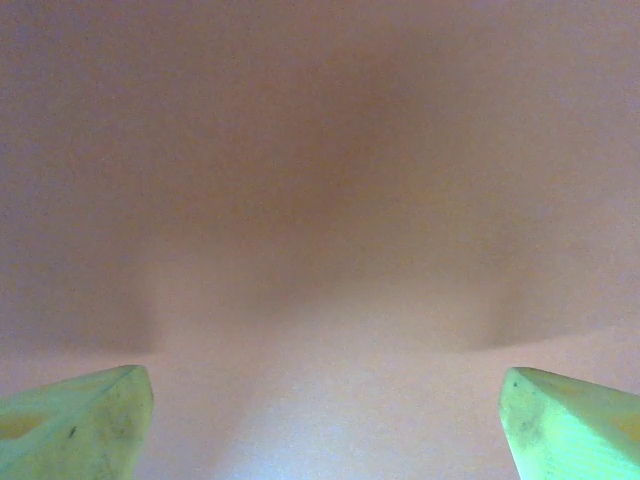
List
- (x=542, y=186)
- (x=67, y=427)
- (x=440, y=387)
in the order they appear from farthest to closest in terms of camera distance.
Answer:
(x=440, y=387), (x=542, y=186), (x=67, y=427)

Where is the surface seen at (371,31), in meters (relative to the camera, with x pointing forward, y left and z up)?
(0.076, -0.010, 0.041)

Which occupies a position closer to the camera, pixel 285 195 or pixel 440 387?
pixel 285 195

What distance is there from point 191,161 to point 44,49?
0.035m

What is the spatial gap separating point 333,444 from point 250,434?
2.5 cm

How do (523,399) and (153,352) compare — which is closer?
(523,399)

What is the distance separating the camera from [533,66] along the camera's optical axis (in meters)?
0.079

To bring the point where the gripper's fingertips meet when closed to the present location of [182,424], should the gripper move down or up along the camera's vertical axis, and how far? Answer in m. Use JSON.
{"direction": "down", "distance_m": 0.025}

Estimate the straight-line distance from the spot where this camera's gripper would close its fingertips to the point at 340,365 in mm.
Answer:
14

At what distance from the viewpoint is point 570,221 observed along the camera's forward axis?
91mm

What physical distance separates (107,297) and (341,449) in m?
0.081

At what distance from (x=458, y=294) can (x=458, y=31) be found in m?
0.059

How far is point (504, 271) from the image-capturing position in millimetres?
96

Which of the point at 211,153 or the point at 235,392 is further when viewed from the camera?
the point at 235,392

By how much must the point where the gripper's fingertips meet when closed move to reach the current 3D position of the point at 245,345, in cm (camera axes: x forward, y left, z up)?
(0.9, 2.1, 0.2)

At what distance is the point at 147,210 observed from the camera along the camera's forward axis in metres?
0.090

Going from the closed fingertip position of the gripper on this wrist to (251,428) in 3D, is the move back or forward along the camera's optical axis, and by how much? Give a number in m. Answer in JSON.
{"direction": "forward", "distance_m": 0.021}

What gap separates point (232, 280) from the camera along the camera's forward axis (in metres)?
0.097

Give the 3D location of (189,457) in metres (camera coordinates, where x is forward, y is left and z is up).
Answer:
(0.121, 0.041, -0.068)

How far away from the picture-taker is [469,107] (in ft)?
0.267

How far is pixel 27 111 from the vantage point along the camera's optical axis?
0.082 metres

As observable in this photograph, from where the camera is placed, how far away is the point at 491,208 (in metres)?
0.090

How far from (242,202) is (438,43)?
52mm

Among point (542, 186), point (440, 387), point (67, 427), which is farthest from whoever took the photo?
point (440, 387)

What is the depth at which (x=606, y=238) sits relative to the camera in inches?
3.66

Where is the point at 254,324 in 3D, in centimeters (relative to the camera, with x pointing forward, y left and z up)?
(10.2, 1.7, -2.2)

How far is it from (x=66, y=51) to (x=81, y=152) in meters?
0.020
